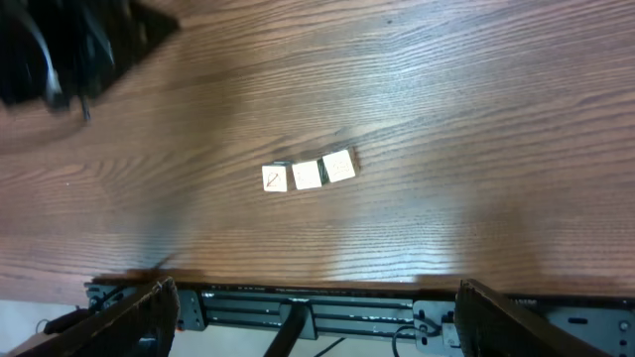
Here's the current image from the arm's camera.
distance camera to the block at (340, 164) ... 13.8 in
the block at (340, 164) - width ... 1.3 in
